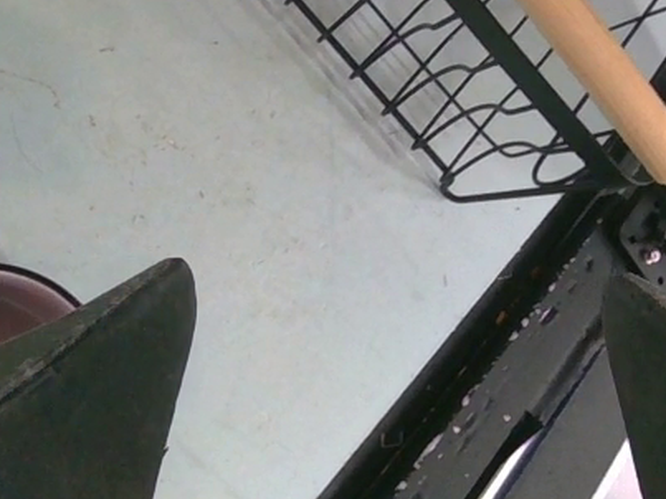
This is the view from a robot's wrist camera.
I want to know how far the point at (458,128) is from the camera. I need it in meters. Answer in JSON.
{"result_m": 0.443}
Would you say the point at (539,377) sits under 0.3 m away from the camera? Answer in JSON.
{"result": false}
